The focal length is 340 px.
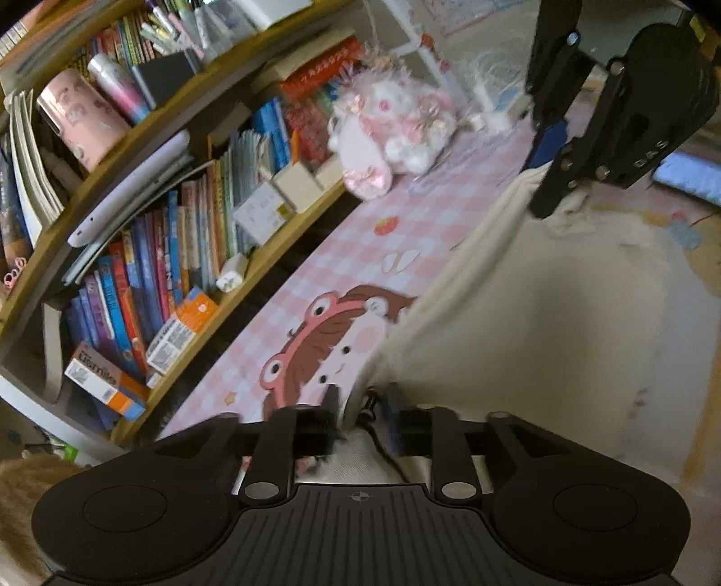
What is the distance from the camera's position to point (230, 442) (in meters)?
0.075

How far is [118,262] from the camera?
417mm

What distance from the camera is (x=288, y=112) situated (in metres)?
0.487

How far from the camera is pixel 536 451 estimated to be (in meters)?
0.070

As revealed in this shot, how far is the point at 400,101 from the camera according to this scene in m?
0.421

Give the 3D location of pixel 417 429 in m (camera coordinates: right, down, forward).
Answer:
(0.017, 0.037, 0.099)

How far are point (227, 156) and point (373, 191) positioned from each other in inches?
9.58

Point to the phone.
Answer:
(690, 178)

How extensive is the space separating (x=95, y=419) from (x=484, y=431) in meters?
0.634

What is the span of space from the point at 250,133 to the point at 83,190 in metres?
0.281

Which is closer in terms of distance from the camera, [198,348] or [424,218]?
[424,218]

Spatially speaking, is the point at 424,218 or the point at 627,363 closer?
the point at 627,363

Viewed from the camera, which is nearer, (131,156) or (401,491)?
(401,491)

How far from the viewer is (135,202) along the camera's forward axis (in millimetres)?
370

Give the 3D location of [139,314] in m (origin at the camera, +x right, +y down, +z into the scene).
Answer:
(-0.359, 0.006, 0.458)

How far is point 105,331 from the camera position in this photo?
1.402 feet

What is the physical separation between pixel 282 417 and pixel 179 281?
475 millimetres

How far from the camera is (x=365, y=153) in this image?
1.455 ft
